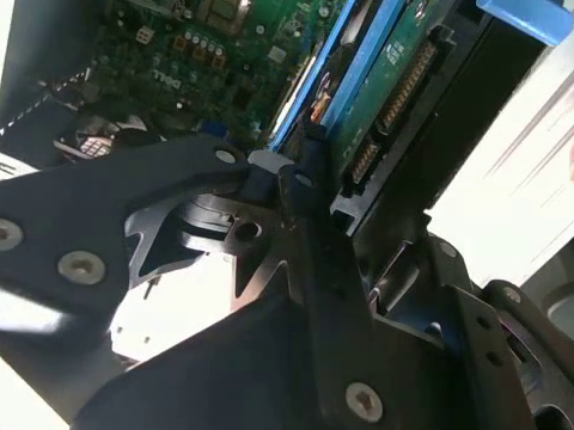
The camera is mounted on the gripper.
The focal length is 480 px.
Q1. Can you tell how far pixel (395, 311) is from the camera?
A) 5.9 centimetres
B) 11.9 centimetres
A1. B

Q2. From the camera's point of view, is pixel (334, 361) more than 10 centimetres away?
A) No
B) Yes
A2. A

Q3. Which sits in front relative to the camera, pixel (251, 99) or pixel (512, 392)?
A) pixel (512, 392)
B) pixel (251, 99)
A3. A

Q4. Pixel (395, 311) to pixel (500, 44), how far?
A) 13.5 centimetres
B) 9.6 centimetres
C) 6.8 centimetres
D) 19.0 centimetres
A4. C

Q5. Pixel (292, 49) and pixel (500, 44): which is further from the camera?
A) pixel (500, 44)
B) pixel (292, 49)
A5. B

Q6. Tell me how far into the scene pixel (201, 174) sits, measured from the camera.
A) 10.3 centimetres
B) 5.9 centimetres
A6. A

